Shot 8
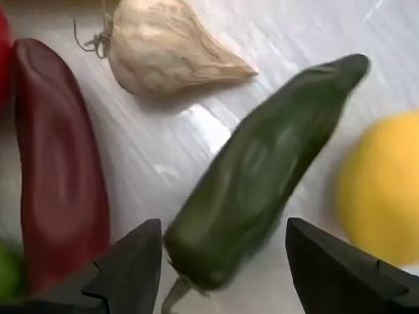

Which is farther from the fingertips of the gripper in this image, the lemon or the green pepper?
lemon

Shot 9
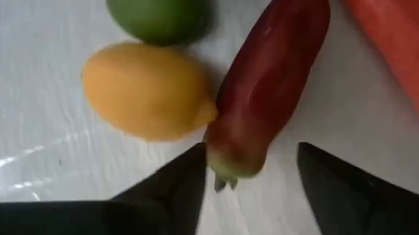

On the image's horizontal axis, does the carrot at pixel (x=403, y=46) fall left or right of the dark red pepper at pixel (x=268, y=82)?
right

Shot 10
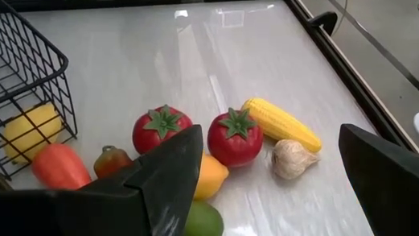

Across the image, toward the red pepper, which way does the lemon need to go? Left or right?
right

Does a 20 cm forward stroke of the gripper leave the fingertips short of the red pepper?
no

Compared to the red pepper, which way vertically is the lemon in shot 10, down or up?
up

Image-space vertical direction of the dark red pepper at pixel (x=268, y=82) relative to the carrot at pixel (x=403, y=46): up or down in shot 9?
down

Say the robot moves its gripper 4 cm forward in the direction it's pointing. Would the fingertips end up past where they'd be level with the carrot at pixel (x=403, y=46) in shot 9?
yes

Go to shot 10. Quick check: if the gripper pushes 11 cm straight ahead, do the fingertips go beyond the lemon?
no

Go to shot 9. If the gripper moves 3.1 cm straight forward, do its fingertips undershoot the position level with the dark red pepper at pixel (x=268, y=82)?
no

